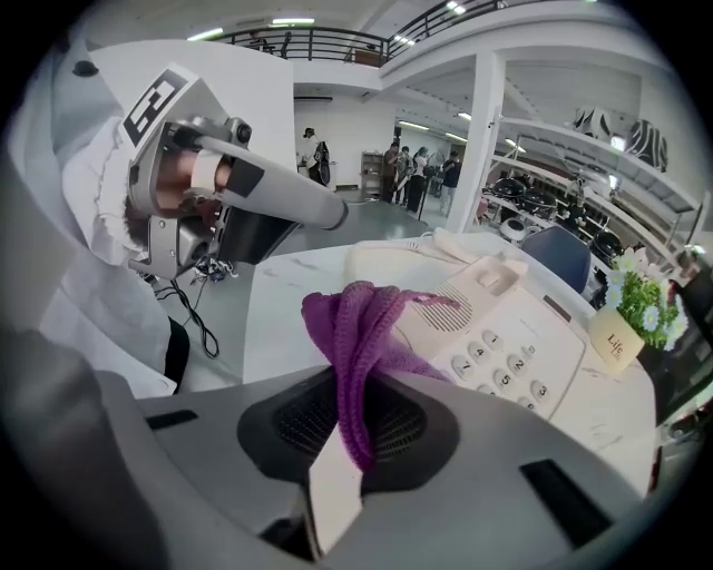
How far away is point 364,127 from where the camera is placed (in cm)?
343.5

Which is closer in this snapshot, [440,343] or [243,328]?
[440,343]

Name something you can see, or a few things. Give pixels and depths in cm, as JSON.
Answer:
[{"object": "cloth", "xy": [361, 323], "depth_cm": 10.2}]

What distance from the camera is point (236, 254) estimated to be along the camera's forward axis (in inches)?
5.26

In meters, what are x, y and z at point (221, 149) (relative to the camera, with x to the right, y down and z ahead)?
(-0.075, -0.075, 0.065)

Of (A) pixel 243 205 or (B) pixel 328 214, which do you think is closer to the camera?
(A) pixel 243 205

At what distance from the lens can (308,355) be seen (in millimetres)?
151

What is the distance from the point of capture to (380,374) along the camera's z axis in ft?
0.278

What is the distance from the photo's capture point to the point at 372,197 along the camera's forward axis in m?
4.040

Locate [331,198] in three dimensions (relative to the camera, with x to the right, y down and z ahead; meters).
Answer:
(-0.015, -0.054, 0.102)

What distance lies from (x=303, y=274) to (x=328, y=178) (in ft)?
14.340

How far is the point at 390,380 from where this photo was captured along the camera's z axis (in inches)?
3.05

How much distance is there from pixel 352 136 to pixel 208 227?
16.625ft

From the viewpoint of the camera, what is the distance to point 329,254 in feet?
0.978

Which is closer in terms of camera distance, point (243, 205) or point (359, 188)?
point (243, 205)

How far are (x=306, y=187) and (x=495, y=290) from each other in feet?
0.643

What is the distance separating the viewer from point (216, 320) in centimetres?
115.3

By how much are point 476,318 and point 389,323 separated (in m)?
0.091
